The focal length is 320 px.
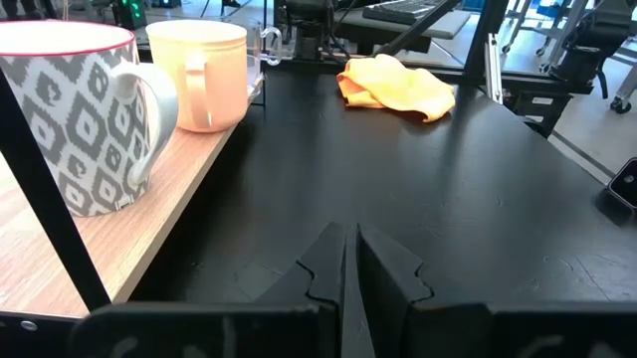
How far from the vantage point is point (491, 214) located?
12.86 inches

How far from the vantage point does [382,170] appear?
0.379 m

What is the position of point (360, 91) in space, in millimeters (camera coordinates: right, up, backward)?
(68, 157, -556)

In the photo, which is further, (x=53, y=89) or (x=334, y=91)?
(x=334, y=91)

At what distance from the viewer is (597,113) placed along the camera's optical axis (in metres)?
3.334

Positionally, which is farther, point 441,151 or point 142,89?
point 441,151

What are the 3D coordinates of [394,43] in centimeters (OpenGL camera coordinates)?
(16.2, 31.0, -71.1)

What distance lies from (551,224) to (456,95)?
1.266 feet

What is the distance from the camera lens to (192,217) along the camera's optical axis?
0.928 ft

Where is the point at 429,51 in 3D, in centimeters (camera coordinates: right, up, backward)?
(30.3, 37.1, -89.9)

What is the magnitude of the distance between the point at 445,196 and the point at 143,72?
0.297 metres

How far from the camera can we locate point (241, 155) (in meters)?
0.377

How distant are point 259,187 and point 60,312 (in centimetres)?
20.7

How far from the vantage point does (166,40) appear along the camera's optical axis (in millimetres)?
249

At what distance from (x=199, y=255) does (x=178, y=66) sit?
0.496 feet

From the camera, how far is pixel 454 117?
538mm

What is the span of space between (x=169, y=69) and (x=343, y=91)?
0.345 meters

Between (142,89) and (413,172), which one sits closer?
(142,89)

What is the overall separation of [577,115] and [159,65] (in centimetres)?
414.3

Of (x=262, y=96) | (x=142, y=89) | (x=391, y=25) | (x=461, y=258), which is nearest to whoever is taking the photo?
(x=142, y=89)

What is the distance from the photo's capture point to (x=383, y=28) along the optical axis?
91.5cm

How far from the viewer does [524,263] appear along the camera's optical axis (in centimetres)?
27.3

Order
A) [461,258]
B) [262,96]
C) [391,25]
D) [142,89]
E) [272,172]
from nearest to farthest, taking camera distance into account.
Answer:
[142,89]
[461,258]
[272,172]
[262,96]
[391,25]
